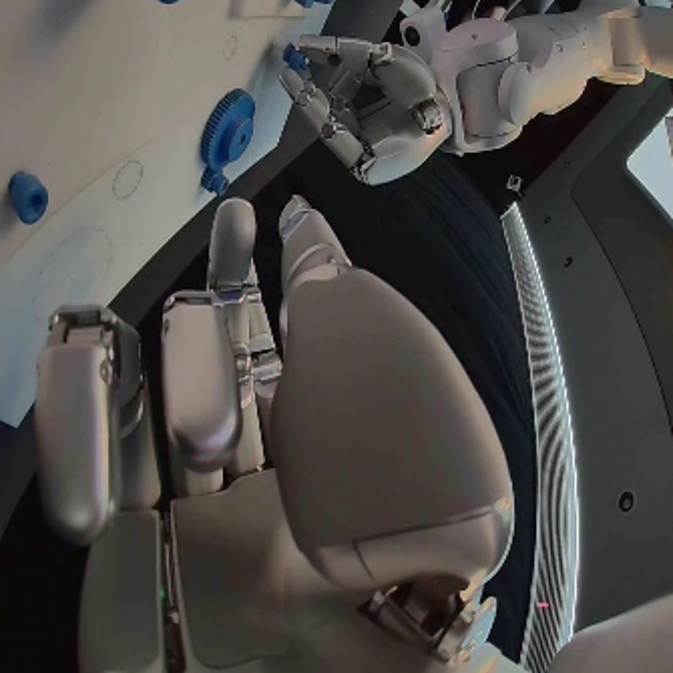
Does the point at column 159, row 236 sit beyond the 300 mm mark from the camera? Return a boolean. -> False
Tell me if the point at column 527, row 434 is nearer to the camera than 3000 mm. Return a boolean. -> True
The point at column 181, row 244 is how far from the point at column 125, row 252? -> Around 107 mm
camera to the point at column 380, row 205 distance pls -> Around 1154 mm
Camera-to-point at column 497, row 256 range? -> Around 1889 mm
